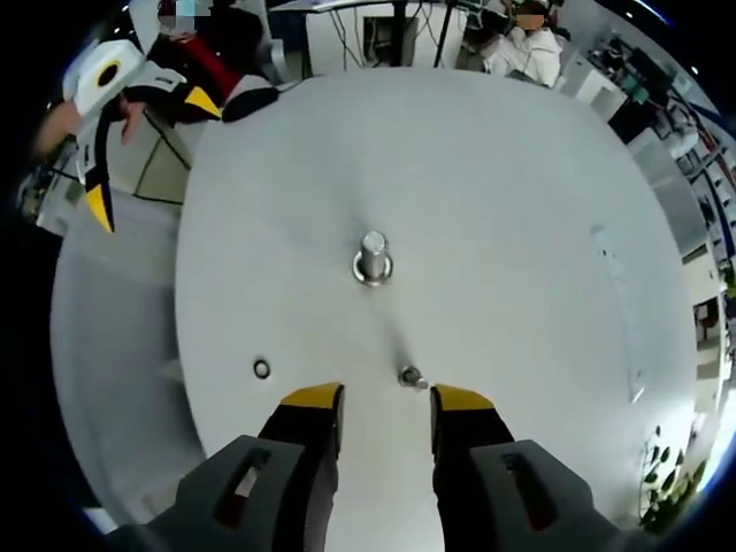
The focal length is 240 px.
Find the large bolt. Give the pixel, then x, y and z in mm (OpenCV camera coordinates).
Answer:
(372,257), at (-3, -18, 174)

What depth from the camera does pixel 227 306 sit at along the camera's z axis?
0.216 meters

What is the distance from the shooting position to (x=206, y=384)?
0.191 m

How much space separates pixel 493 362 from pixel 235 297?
10.42 inches

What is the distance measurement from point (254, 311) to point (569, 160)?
54.7cm

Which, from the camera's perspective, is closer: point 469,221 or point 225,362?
point 225,362

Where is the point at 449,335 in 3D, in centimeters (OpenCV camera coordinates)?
(6.7, 4.9, 21.5)

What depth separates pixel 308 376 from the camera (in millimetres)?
201

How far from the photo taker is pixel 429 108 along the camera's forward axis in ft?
1.021

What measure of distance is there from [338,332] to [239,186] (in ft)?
0.728

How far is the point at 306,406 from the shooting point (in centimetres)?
8.4

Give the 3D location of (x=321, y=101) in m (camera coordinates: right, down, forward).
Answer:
(-0.090, -0.294, 0.312)

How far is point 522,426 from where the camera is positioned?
0.187 meters

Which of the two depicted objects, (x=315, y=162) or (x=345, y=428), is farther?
(x=315, y=162)

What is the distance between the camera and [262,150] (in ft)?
0.911

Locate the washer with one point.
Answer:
(261, 369)

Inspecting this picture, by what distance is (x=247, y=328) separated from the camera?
211mm

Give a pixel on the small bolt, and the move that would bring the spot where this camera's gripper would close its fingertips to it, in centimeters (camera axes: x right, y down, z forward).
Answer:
[411, 376], offset (2.6, 2.0, 7.3)

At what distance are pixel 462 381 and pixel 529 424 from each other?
102 mm

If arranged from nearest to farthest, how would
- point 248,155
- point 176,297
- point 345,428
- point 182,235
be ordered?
1. point 345,428
2. point 176,297
3. point 182,235
4. point 248,155
